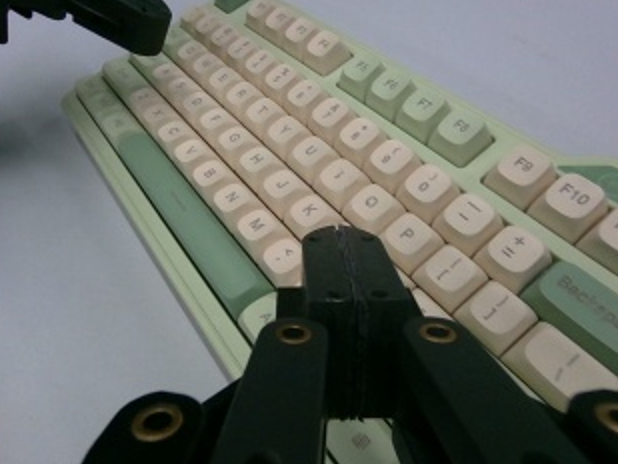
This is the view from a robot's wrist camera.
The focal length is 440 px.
- Is the point at (29, 165) farther from the camera than the keyboard @ (347, 153), or is it the other way around?
- The point at (29, 165).
- Does the point at (551, 169) sit beyond the 21 cm mark from the camera?
- No.
- what is distance of the point at (527, 247) to the camera
In centimetres, please. No need to be exact.
- 14 cm.
- Quick one: depth of the point at (65, 391)? In centimetres, please. No need to be exact.
- 17 cm.
- Quick one: depth of the point at (471, 95)? In centimetres, please. No need to be exact.
- 23 cm.
- Determine whether the point at (163, 363) or the point at (351, 295) is closer to the camera.
- The point at (351, 295).
